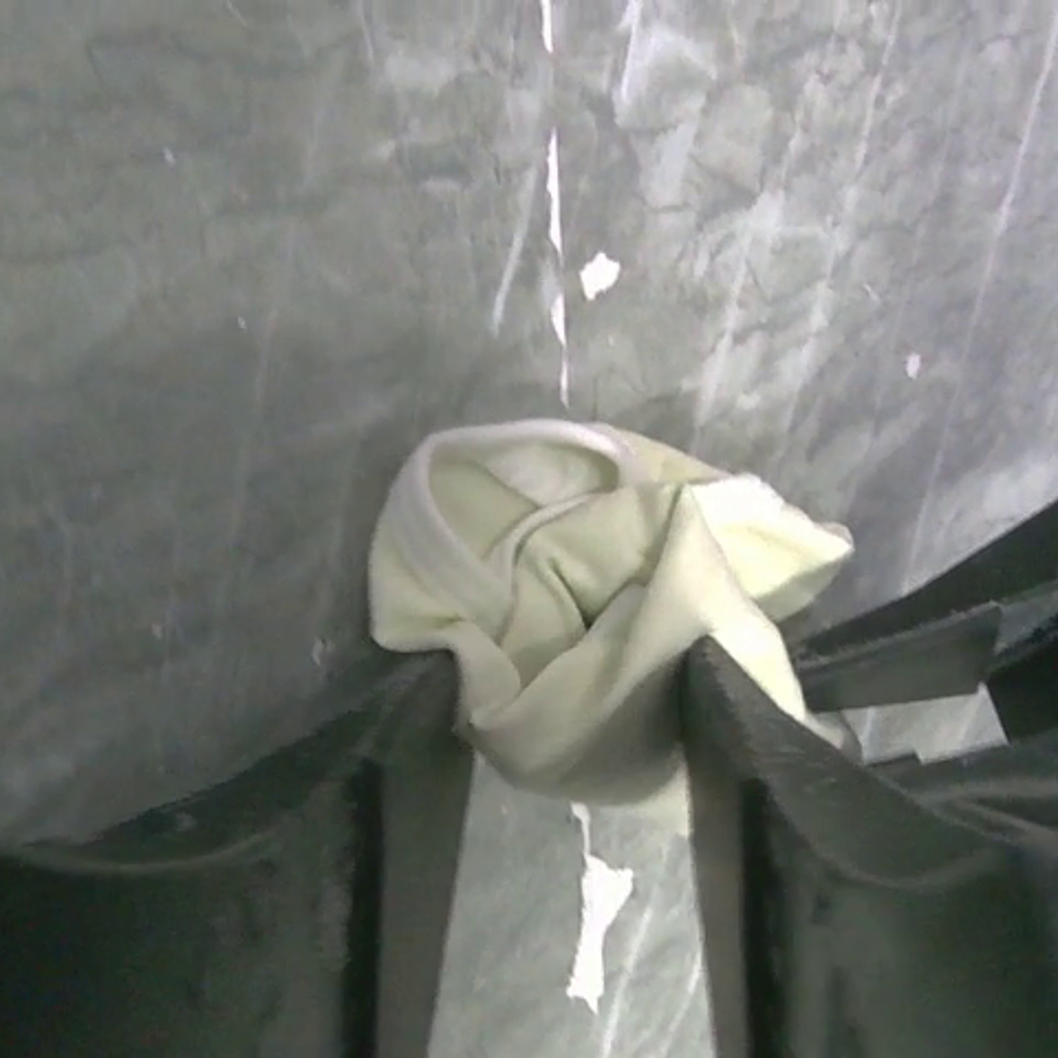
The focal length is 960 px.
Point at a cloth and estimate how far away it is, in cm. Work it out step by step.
Pixel: (574, 552)
Edges: (372, 555), (789, 666)
Span in the image = √((789 - 372)² + (666 - 555)²) = 432 px
True span ≈ 6.6 cm
Depth = focal length × true span / span in the image = 960 × 6.6 / 432 = 14.7 cm
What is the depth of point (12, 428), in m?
0.100
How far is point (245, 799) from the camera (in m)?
0.082
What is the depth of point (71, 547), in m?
0.107
